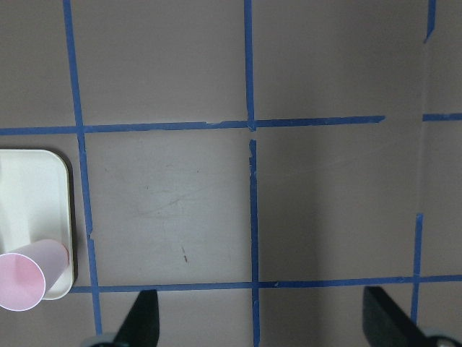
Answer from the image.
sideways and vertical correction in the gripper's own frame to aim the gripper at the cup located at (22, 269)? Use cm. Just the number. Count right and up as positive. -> -30.8, -10.8
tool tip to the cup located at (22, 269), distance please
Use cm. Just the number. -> 43.8
